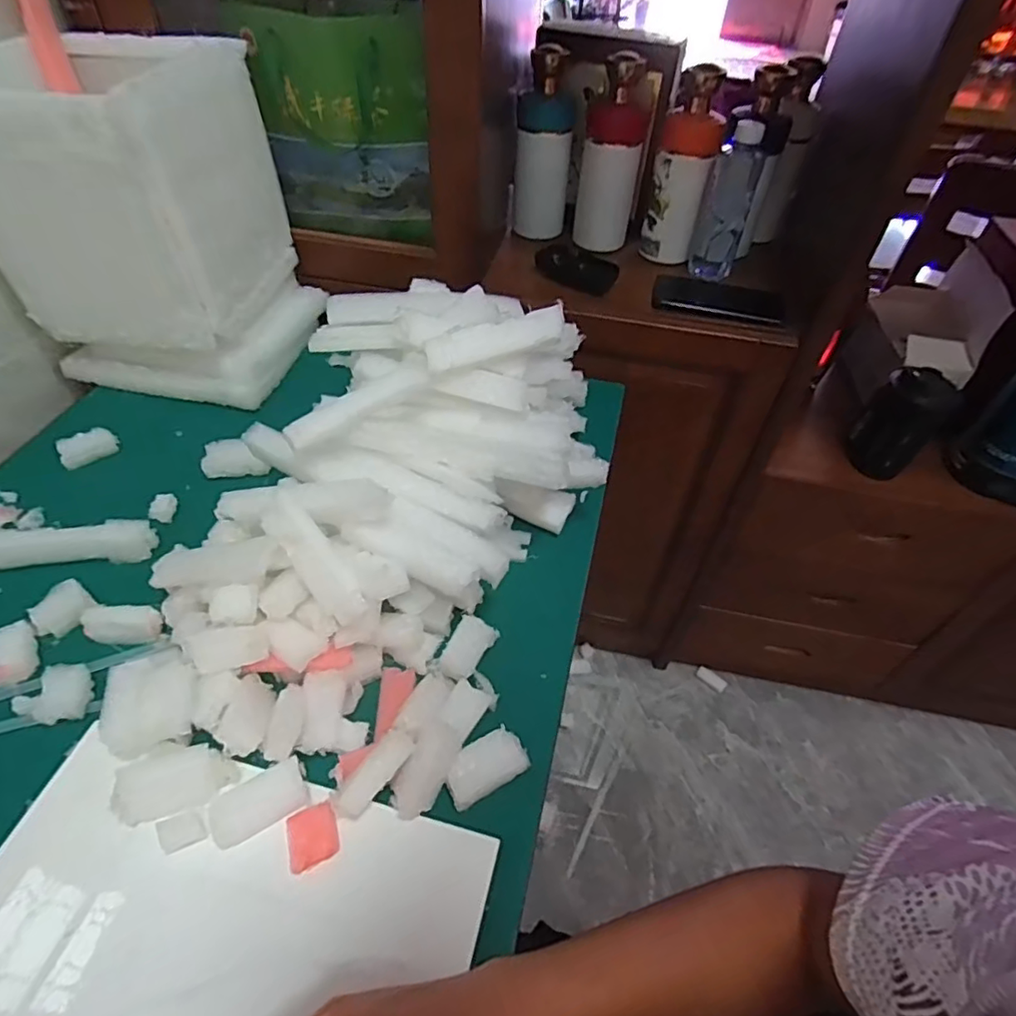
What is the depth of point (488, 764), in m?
0.408
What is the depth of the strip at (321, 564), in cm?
44.1
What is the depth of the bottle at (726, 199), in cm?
77.6
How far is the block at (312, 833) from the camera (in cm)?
37.7
